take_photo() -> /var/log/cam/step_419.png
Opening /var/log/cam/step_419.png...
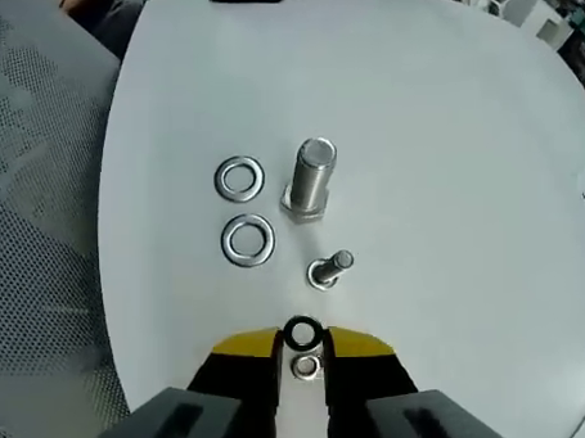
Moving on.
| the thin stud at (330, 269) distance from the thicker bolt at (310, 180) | 4.6 centimetres |
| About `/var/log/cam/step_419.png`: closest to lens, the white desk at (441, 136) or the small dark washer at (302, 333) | the small dark washer |
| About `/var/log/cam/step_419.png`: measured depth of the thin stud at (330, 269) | 13.1 centimetres |
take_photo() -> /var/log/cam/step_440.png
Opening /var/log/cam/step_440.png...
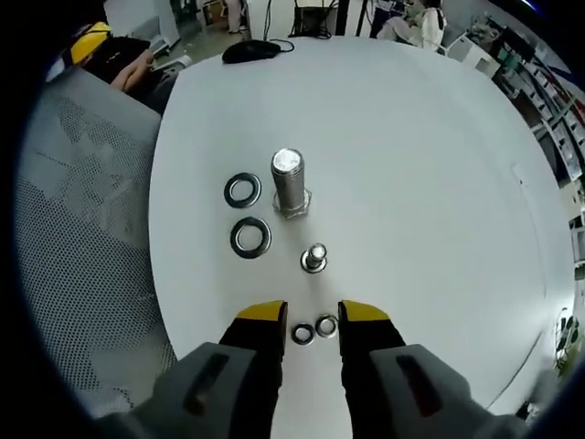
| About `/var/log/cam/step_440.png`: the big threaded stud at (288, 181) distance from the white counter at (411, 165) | 15.1 centimetres |
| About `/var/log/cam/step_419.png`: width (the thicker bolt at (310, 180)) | 1.9 centimetres |
